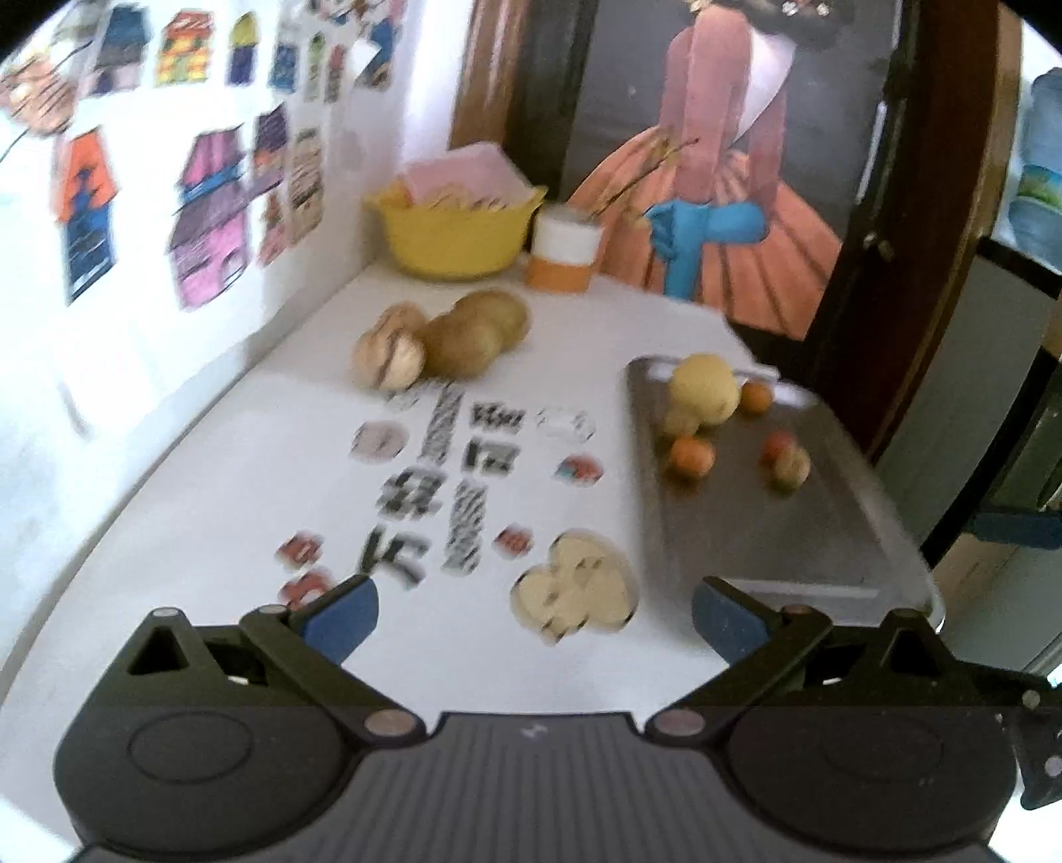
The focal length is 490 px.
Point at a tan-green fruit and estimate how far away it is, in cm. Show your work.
Position in the image: (503, 307)
Edge pixels: (472, 292), (526, 335)
Apparent size = sqrt((526 - 472)**2 + (335 - 292)**2) = 69 px
Actual size ~ 6.0 cm
Depth = focal length * actual size / apparent size = 490 * 6.0 / 69 = 42.6 cm
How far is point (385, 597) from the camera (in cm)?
20.8
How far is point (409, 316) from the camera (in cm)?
37.5
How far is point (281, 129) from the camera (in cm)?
25.6
